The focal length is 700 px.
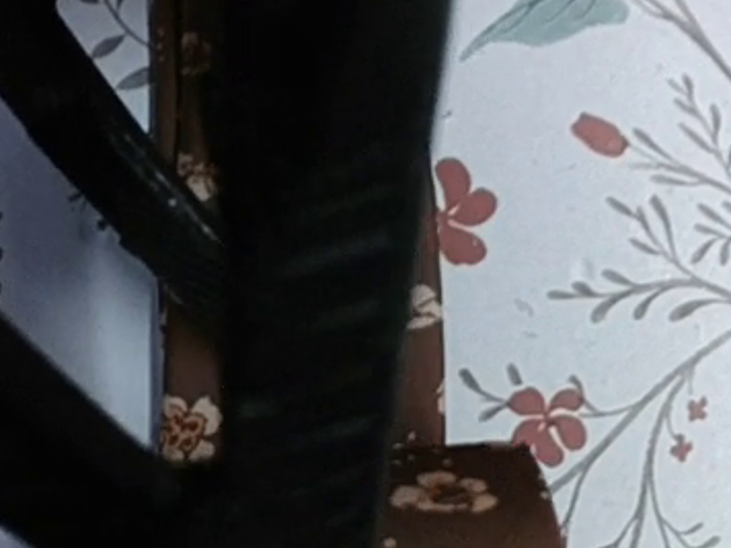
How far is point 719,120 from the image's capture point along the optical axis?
11.0cm

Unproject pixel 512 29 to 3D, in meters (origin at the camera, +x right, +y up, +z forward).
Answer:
(0.025, 0.041, 0.113)

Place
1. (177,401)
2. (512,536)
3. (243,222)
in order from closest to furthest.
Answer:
1. (243,222)
2. (512,536)
3. (177,401)

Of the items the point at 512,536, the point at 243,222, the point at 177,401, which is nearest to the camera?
the point at 243,222

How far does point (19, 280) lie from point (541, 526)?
89 millimetres

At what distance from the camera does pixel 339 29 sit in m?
0.027

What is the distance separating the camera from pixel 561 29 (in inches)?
4.43

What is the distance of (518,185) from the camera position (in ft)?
0.354

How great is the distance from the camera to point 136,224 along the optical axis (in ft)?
0.284

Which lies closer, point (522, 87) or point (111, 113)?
point (111, 113)

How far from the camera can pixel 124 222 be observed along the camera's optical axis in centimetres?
8.6

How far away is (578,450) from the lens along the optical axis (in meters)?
0.101

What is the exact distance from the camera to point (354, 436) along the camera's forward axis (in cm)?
4.0

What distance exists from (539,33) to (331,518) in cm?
9.5

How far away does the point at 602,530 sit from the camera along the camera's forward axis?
9.9cm

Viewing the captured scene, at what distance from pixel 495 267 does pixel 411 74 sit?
80 millimetres

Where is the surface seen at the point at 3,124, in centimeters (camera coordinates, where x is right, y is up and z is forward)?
(-6.5, 2.7, 11.2)

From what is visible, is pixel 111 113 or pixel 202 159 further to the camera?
pixel 202 159

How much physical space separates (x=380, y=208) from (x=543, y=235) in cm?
7.9

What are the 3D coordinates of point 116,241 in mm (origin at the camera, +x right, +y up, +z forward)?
(-40, 5, 108)

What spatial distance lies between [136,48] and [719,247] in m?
0.105

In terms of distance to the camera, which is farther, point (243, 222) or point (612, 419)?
point (612, 419)

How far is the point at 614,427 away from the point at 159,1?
10.4cm
